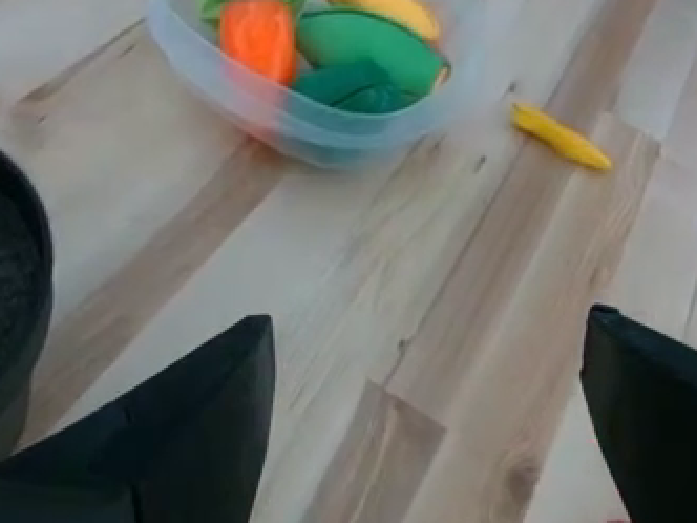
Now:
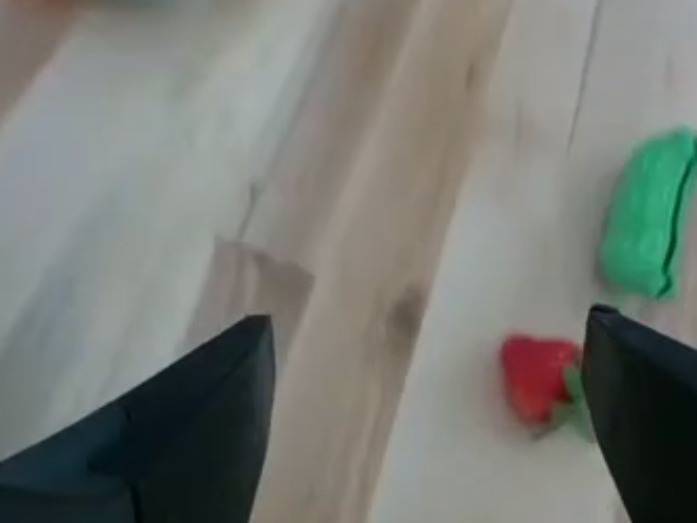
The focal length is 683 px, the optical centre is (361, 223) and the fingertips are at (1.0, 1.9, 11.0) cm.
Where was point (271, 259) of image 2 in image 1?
[410, 407]
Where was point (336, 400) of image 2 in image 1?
out of view
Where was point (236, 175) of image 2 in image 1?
[389, 329]
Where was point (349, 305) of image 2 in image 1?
[472, 462]
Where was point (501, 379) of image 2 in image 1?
out of view
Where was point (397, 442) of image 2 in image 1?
out of view
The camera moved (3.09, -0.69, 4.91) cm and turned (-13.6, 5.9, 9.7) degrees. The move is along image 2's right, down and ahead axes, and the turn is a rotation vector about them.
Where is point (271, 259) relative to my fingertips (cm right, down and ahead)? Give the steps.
Match in image 1: (410, 407)
Lens distortion: small
Corrected for the turn = (410, 407) rotated by (13.6, -5.9, -9.7) degrees = (355, 236)
Shift in x = 355 - 271 = 84 px
Pixels from centre = 355 - 361 = -6 px
Depth = (focal length · move right - pixels from centre · move ahead) / shift = (683 · 3.09 - (-6) · 4.91) / 84 = (2110.47 - (-29.46)) / 84 = 2139.93 / 84 = 25.5 cm
Right of the camera = (x - centre x) · depth / focal length = (271 - 361) · 25.5 / 683 = -3.4 cm
Down from the camera = (y - centre y) · depth / focal length = (259 - 223) · 25.5 / 683 = 1.3 cm
From the fingertips = (right, down, depth) - fingertips = (-3.4, 1.3, 25.5) - (1.0, 1.9, 11.0) = (-4.4, -0.6, 14.5) cm
Would the fingertips close on that exact spot? no
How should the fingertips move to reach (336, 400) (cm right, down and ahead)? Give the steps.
Match in image 1: out of view, so can't triangulate
Depth by eye ≈ 24.1 cm
Right of the camera = (x - centre x) · depth / focal length = (336 - 361) · 24.1 / 683 = -0.9 cm
Down from the camera = (y - centre y) · depth / focal length = (400 - 223) · 24.1 / 683 = 6.2 cm
From the fingertips = (right, down, depth) - fingertips = (-0.9, 6.2, 24.1) - (1.0, 1.9, 11.0) = (-1.9, 4.3, 13.1) cm
Would the fingertips close on that exact spot? no
